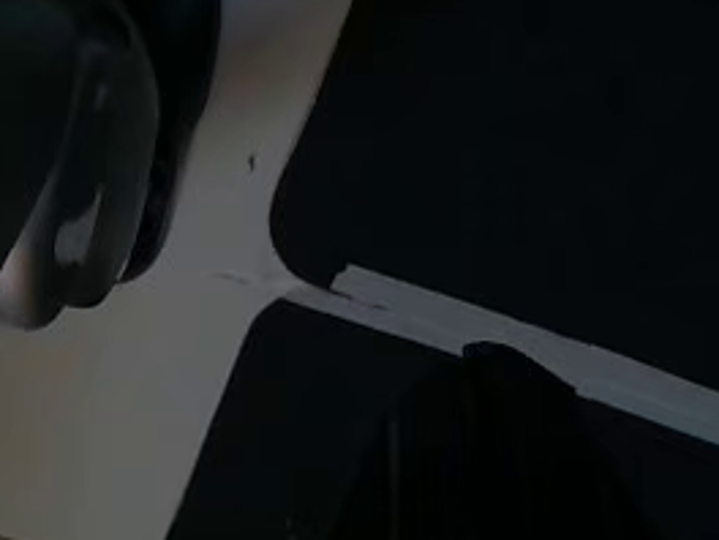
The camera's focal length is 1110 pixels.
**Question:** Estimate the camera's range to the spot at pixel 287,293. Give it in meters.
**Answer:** 0.653

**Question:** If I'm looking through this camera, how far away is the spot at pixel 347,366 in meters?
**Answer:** 0.675

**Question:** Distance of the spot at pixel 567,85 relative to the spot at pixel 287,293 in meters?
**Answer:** 0.204

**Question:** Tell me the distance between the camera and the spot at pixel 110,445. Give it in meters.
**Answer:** 0.677

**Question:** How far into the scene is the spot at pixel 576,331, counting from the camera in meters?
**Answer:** 0.686

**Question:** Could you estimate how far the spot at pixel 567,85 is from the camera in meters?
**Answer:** 0.628

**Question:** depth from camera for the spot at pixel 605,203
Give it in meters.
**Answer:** 0.657

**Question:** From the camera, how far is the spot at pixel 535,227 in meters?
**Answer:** 0.657

